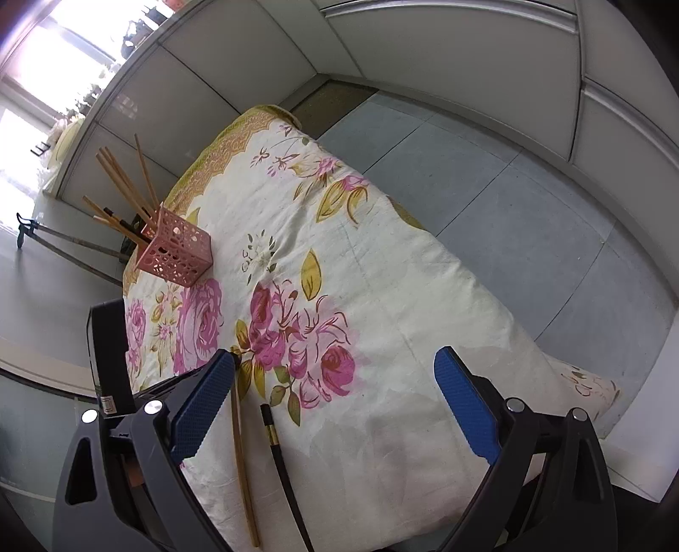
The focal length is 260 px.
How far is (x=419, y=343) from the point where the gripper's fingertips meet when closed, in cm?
7.3

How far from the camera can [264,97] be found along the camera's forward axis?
0.934 metres

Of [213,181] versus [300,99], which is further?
[300,99]

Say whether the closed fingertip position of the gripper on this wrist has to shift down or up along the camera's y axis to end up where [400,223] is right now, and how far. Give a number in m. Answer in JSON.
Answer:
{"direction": "up", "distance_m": 0.085}

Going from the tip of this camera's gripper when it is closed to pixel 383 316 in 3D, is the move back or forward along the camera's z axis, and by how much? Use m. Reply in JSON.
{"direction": "forward", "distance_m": 0.065}

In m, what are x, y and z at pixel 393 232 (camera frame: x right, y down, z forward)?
(0.050, -0.041, 0.215)

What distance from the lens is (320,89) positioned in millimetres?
1033

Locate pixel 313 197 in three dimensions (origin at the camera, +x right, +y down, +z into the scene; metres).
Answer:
(-0.023, -0.092, 0.280)

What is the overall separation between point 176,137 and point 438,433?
1.250m

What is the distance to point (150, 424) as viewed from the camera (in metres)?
0.055

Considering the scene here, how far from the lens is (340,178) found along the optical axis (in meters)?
0.271

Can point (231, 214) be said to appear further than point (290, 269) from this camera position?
Yes

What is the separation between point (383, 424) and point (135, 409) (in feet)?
0.573

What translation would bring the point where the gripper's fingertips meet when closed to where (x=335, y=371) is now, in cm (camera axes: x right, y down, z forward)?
(-0.1, 3.6, 7.1)

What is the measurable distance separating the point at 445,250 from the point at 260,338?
7.47 inches

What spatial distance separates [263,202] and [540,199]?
21.97 inches

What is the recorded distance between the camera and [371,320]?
0.199m

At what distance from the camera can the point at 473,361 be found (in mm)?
148

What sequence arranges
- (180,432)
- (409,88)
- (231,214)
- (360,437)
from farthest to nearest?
(409,88) > (231,214) > (360,437) > (180,432)

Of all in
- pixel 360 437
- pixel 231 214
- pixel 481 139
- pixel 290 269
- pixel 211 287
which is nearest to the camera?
pixel 360 437

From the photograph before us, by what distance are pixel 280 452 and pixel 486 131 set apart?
794mm

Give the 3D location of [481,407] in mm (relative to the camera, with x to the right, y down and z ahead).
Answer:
(49, 42, 70)

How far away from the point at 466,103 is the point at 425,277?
575 millimetres

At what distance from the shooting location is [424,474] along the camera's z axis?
0.135 m

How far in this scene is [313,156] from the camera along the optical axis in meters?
0.313

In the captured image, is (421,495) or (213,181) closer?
(421,495)

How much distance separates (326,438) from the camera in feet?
0.598
